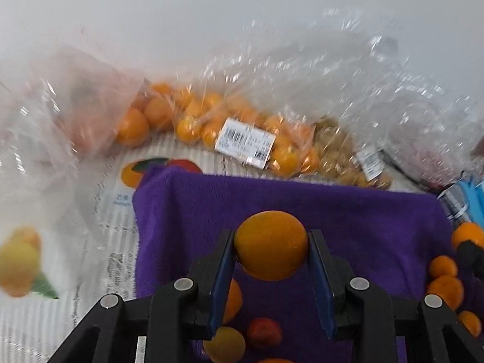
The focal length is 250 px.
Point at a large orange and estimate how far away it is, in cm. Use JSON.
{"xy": [270, 242], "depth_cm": 10.5}
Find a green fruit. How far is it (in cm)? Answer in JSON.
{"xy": [225, 349], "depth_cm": 12.2}
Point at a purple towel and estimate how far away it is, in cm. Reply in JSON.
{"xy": [389, 234], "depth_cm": 25.2}
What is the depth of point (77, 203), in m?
0.175
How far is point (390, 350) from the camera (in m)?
0.048
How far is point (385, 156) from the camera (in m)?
0.313
